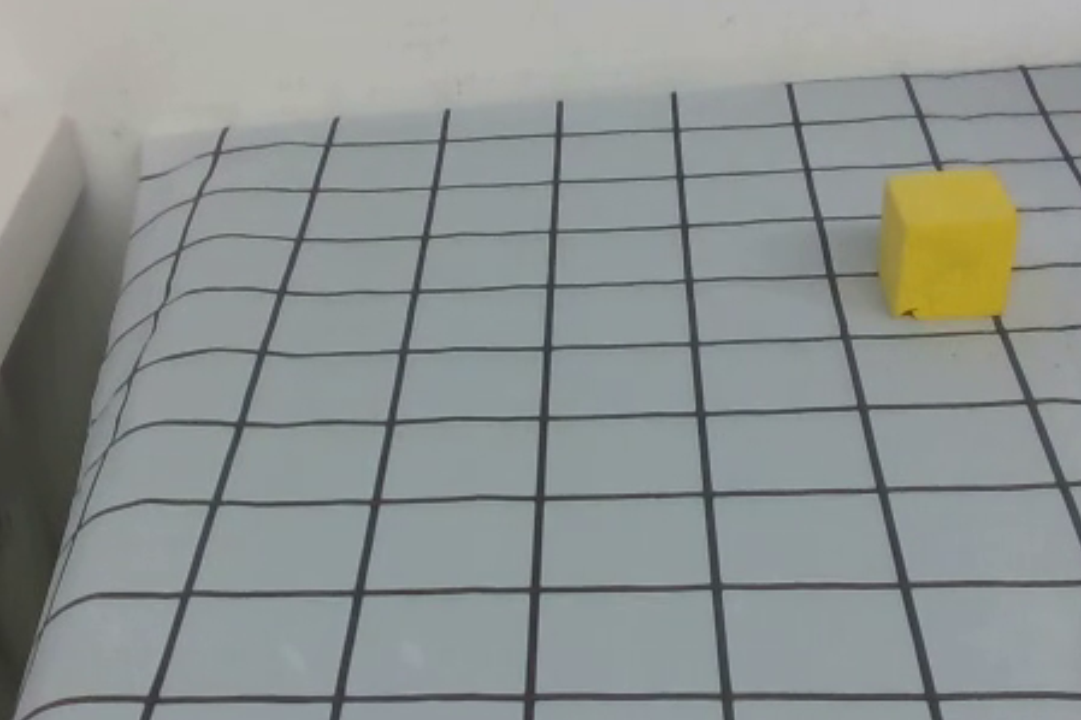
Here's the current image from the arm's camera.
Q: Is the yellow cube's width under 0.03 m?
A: no
